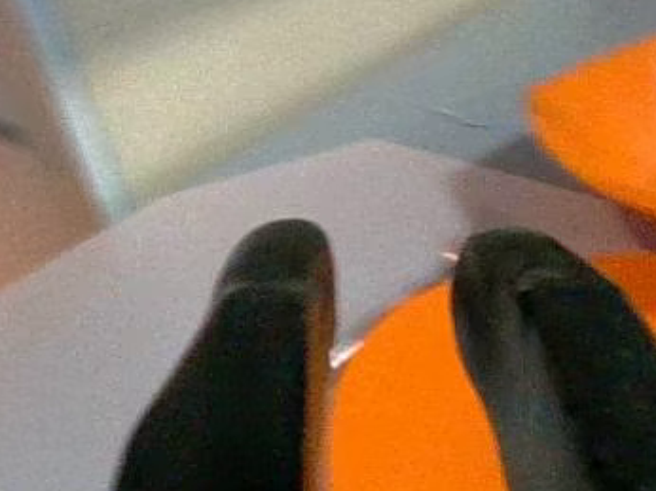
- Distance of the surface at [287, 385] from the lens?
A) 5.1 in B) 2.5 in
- B
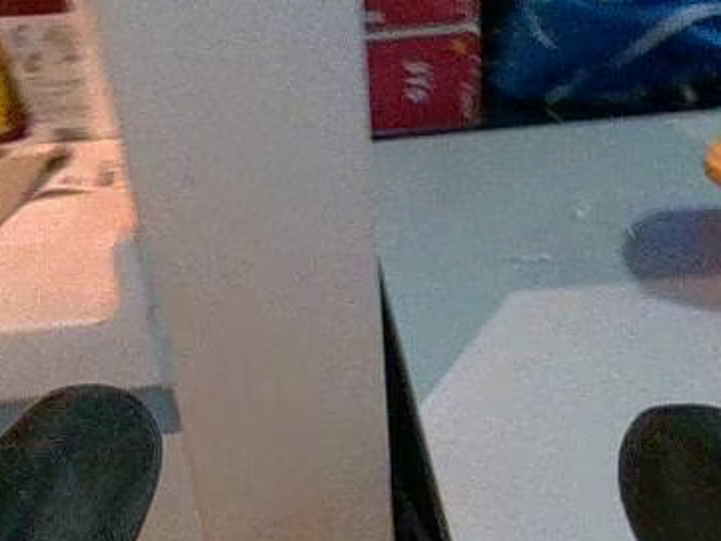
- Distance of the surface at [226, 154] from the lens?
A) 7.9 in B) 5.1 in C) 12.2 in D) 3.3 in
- C
